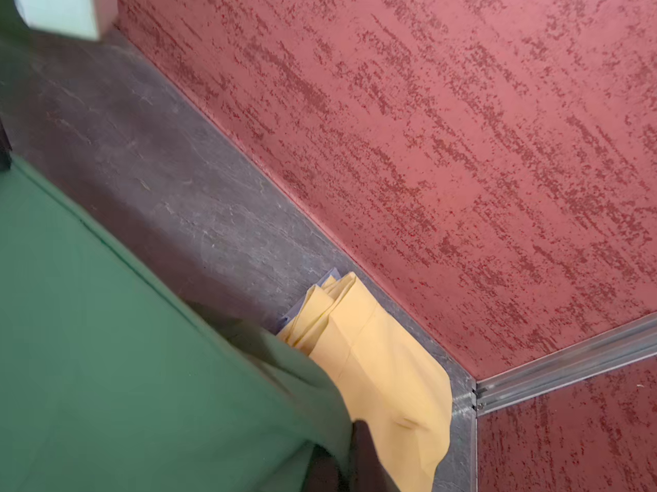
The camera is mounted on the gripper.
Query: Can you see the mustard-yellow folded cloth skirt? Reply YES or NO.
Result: YES
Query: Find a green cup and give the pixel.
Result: No green cup in this image
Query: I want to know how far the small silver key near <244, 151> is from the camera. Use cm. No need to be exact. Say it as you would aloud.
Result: Not in frame
